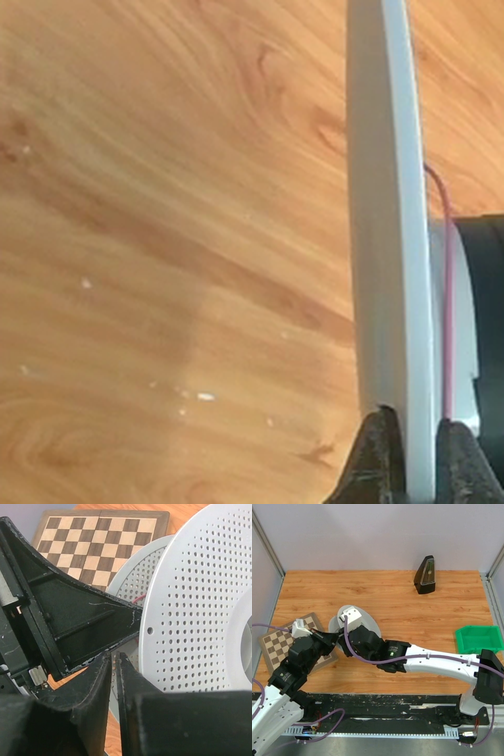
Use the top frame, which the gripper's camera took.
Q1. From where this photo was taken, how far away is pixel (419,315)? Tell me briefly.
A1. Measured from the camera, pixel (419,315) is 11.1 cm away.

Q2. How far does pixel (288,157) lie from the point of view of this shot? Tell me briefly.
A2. The camera sees pixel (288,157) at a depth of 43.4 cm.

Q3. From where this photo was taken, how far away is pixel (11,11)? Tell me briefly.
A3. The distance from the camera to pixel (11,11) is 34.6 cm.

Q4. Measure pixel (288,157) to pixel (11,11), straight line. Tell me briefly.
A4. The estimated distance from pixel (11,11) to pixel (288,157) is 13.9 cm.

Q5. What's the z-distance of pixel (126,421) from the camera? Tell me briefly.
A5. The camera sees pixel (126,421) at a depth of 35.4 cm.

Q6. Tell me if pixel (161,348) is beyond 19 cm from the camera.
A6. yes

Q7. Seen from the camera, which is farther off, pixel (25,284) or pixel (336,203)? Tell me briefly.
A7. Comparing pixel (25,284) with pixel (336,203), the object at greater depth is pixel (336,203).

